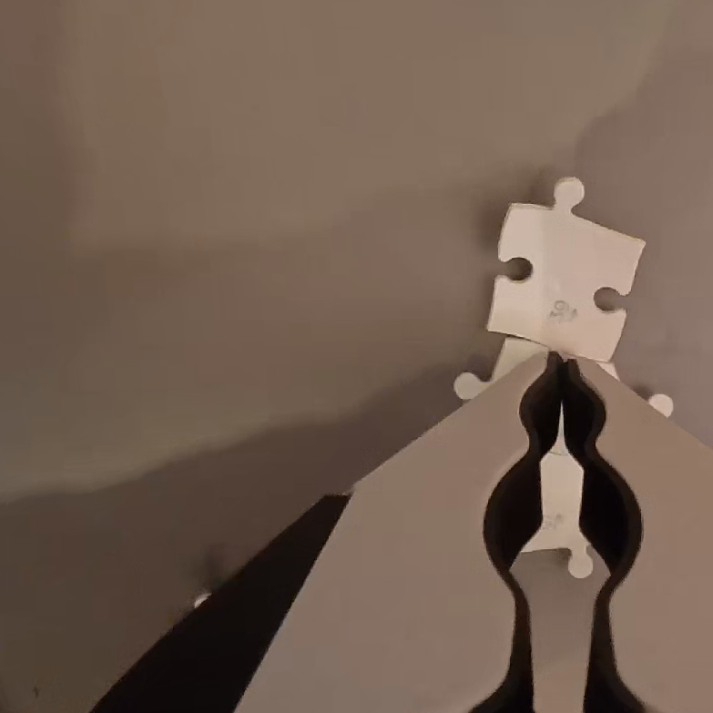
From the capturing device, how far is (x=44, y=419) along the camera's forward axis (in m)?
0.18

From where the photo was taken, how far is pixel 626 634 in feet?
0.23

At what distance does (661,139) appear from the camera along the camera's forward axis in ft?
0.45

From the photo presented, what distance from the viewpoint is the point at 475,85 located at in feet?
0.47

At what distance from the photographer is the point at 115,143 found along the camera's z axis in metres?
0.16
